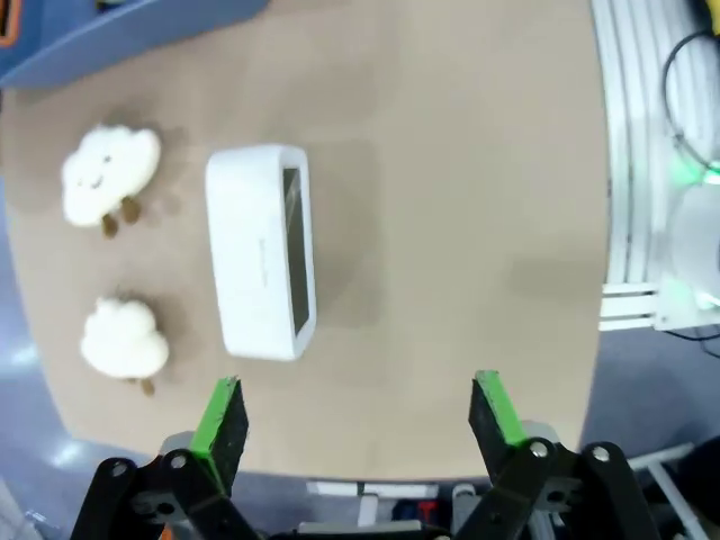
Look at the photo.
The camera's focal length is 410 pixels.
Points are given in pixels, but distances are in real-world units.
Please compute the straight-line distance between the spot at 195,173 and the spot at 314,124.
10 centimeters.

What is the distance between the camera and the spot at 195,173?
30 centimeters.

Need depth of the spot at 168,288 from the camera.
33 centimeters.

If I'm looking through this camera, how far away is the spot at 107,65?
28 centimeters.

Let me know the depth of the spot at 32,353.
146 centimeters.

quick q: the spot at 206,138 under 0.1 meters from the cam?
No.

